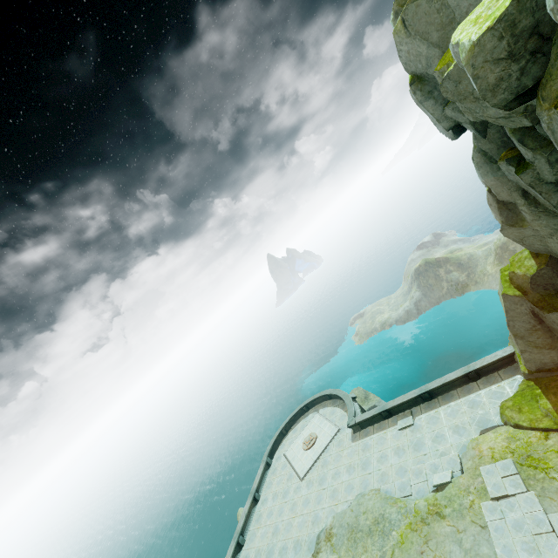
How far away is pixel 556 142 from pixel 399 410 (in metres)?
22.4

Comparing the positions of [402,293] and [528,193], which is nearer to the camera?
[528,193]

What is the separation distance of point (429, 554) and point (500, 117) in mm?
18830

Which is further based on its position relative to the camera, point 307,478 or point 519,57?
point 307,478

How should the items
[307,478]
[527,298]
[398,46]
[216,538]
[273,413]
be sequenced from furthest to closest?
[273,413] > [216,538] > [307,478] > [527,298] > [398,46]

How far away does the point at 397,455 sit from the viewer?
19891mm

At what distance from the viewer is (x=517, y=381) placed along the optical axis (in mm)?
17719

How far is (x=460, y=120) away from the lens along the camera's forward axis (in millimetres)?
11734

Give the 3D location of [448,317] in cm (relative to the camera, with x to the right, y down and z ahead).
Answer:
(3022, 691, 4972)

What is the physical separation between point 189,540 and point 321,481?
58520 mm

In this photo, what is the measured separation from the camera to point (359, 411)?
2686cm

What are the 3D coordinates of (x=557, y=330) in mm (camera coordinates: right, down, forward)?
(14641, 2681, 14664)

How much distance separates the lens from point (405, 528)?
1516cm

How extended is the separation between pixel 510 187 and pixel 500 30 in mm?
9401

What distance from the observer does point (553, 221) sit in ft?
39.1

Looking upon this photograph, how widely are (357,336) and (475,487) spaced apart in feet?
169

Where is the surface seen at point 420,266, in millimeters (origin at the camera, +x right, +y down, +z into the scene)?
(28073, -2505, 55281)

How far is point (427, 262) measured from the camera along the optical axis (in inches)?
2132

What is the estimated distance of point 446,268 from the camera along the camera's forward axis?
5209 centimetres

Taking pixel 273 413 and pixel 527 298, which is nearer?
pixel 527 298

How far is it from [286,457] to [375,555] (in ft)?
50.3

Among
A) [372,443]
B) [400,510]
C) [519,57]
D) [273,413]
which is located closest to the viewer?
[519,57]

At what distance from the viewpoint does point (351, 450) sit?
77.2 ft
